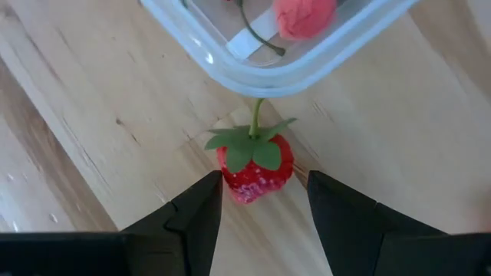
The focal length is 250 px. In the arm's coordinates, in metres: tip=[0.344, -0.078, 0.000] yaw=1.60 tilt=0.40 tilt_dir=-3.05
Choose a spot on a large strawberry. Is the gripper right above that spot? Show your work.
Large strawberry: pixel (255, 153)
Where the gripper would land: (270, 183)
Offset right in the picture ≈ -0.007 m
Offset up in the picture ≈ 0.013 m
Picture right, in the arm's axes = (cos(yaw), sin(yaw)) = (cos(1.60), sin(1.60)) = (-0.029, 1.000)
Picture up, in the arm's axes = (-sin(yaw), cos(yaw)) = (-1.000, -0.029)
Move = offset right × picture right + offset up × picture up = -0.007 × (-0.029, 1.000) + 0.013 × (-1.000, -0.029) = (-0.013, -0.007) m
New position = tip + move = (0.344, -0.078) + (-0.013, -0.007) = (0.331, -0.085) m
Length of the move = √((-0.013)² + (-0.007)²) = 0.015 m
Lined up (within 0.02 m)? 0.015 < 0.02, so yes
